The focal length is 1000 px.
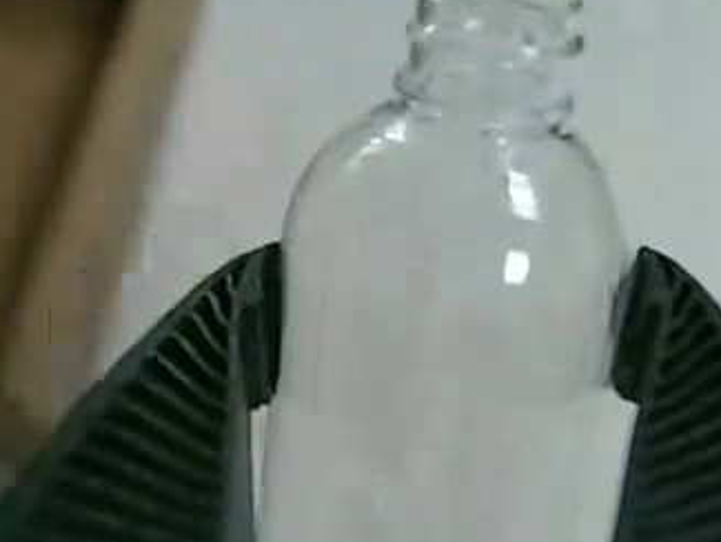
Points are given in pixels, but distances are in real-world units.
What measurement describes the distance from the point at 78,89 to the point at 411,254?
239mm

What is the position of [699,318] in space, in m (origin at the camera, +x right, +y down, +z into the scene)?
(0.038, 0.005, 0.109)

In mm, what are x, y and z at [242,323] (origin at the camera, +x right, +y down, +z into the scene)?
(-13, 6, 116)

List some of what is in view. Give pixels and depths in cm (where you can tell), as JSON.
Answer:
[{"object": "clear bottle", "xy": [442, 367]}, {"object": "cardboard box", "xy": [127, 156], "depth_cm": 29.6}]

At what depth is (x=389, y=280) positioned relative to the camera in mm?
121

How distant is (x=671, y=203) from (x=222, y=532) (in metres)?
0.269

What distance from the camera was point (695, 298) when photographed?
0.113 m

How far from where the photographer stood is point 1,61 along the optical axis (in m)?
0.334

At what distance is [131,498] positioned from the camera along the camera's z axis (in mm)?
91

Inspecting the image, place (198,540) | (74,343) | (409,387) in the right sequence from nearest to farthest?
(198,540) → (409,387) → (74,343)

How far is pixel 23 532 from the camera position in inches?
3.29

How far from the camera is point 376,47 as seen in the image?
35.2 centimetres

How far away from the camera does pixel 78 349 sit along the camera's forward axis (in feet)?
0.895

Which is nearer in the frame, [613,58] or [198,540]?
[198,540]

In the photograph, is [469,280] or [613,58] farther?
[613,58]

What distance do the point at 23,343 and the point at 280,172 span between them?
0.106m

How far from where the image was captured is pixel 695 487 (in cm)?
9.2
